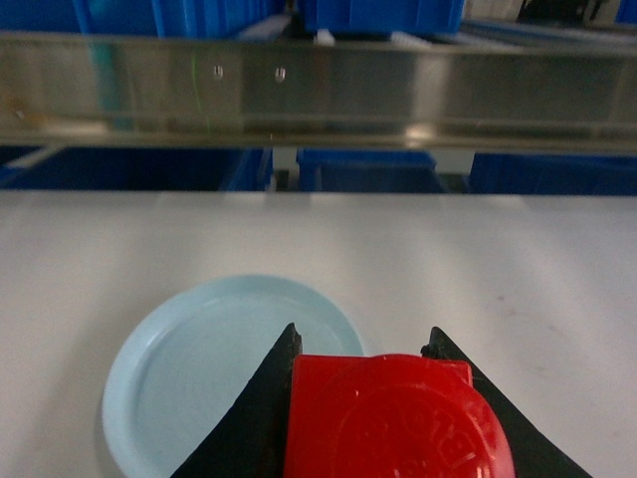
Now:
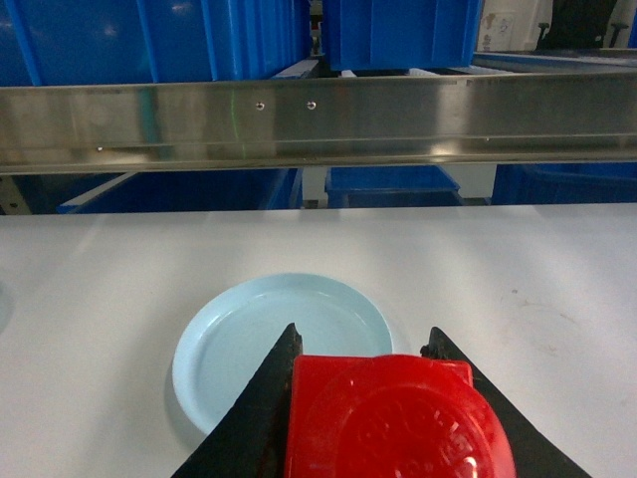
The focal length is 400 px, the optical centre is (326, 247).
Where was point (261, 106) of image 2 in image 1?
[219, 70]
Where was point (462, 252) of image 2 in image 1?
[445, 249]
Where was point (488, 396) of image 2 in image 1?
on the gripper
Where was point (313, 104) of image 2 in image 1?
[282, 72]
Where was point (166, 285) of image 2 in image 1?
[104, 284]
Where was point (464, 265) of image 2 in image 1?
[447, 265]
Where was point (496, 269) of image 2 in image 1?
[481, 271]
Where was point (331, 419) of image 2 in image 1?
on the gripper
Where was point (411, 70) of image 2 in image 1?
[394, 33]
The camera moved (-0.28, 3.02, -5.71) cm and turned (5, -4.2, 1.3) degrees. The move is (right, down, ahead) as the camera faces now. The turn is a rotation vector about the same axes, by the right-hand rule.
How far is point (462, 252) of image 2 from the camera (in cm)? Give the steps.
Match in image 1: (445, 249)
Lens distortion: small
With the camera's turn undone = (445, 249) rotated by (-5, 4.2, -1.3) degrees = (479, 281)
Shift in y = 281 - 252 = 29 px
Pixels from centre = 281 - 247 = 34 px
Depth = (focal length * move down - pixels from centre * move ahead) / shift = (400 * 3.02 - 34 * (-5.71)) / 29 = (1208 - (-194.14)) / 29 = 1402.14 / 29 = 48.3 cm
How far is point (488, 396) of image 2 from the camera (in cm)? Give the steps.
Match in image 1: it moves with the camera, so can't triangulate
Estimated depth: about 7.1 cm
